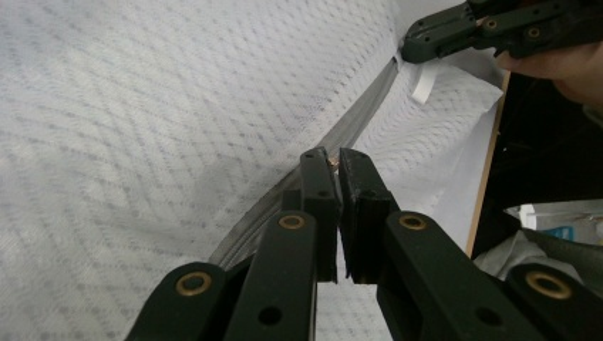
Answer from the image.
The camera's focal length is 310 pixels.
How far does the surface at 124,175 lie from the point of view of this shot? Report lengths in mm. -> 102 mm
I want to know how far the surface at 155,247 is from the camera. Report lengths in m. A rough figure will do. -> 0.10 m
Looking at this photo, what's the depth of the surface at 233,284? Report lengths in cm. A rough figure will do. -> 6 cm
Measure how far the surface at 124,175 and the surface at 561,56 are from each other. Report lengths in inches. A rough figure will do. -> 10 in
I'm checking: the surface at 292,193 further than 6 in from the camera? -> No
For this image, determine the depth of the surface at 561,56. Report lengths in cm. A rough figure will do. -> 19 cm
